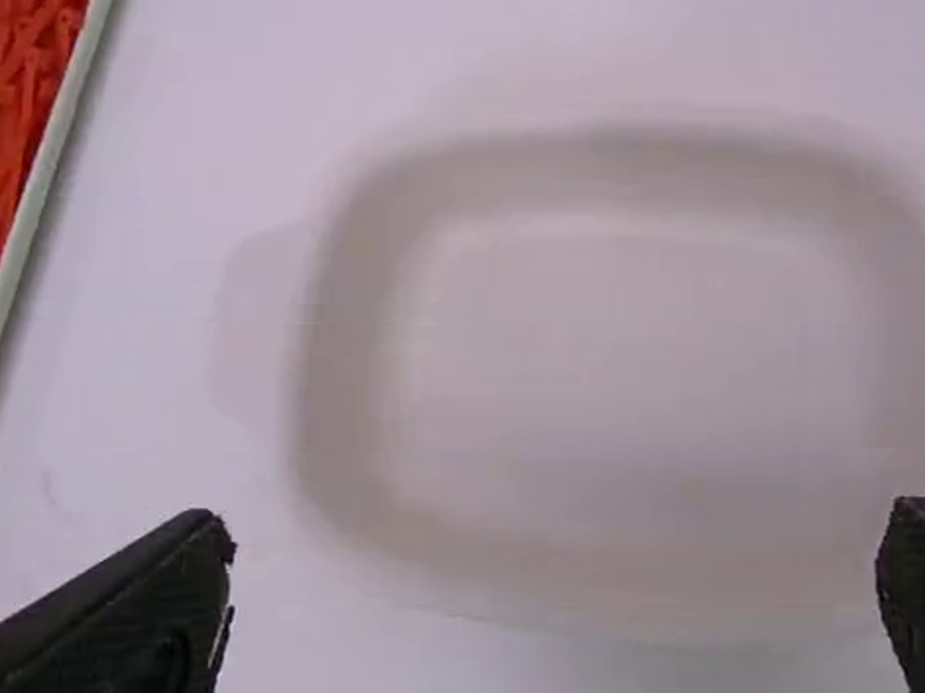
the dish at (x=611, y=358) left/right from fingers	right: 1.8 cm
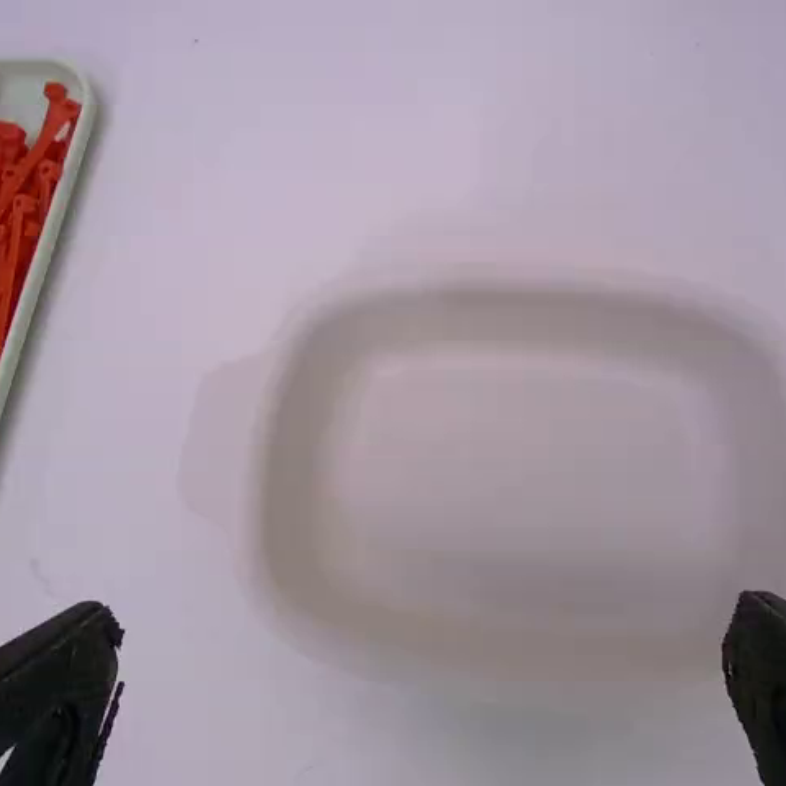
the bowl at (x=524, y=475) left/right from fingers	right: 4.0 cm
